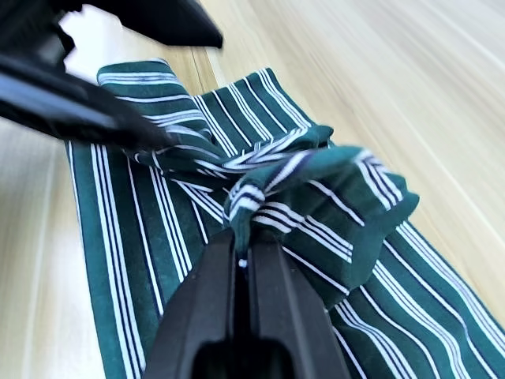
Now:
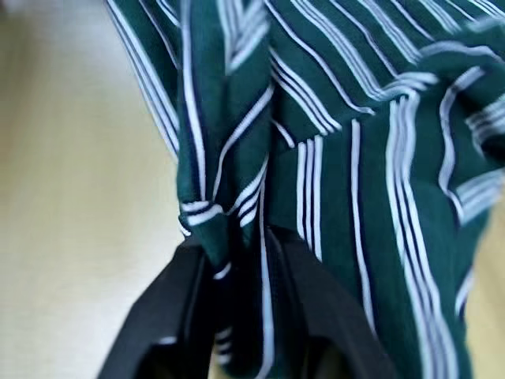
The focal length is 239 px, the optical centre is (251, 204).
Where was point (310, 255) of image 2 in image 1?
on the gripper
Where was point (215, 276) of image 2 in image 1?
on the gripper
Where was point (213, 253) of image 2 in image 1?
on the gripper
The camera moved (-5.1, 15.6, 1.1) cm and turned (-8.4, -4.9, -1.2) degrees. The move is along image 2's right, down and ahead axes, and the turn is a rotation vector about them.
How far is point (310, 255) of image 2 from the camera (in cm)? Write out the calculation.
Same point in image 1: it moves with the camera, so can't triangulate
Depth ~ 7.3 cm
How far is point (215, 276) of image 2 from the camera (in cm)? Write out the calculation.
Same point in image 1: it moves with the camera, so can't triangulate
Depth ~ 7.6 cm
